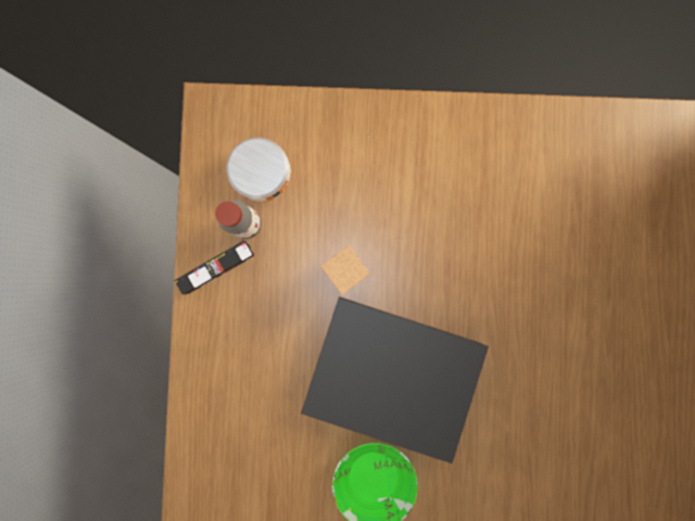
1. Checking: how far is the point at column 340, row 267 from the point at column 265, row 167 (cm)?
18.4 cm
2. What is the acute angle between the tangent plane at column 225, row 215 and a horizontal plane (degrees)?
0°
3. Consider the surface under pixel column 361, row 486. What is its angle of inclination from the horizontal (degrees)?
0°
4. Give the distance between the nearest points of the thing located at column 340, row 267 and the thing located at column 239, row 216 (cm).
10.6 cm
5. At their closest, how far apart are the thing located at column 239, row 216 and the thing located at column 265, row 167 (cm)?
1.2 cm
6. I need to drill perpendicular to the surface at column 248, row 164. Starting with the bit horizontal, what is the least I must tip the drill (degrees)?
90°
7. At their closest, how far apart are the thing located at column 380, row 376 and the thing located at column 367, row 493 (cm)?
0.6 cm
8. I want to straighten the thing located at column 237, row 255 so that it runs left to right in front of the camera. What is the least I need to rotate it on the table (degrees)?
30°
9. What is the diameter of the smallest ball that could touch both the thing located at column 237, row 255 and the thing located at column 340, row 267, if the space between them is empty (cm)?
10.0 cm
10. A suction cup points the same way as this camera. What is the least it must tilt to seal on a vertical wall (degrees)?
88°
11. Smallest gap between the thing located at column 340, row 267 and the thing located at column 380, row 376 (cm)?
0.7 cm
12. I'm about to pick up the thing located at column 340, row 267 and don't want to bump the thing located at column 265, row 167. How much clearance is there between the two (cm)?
12.1 cm
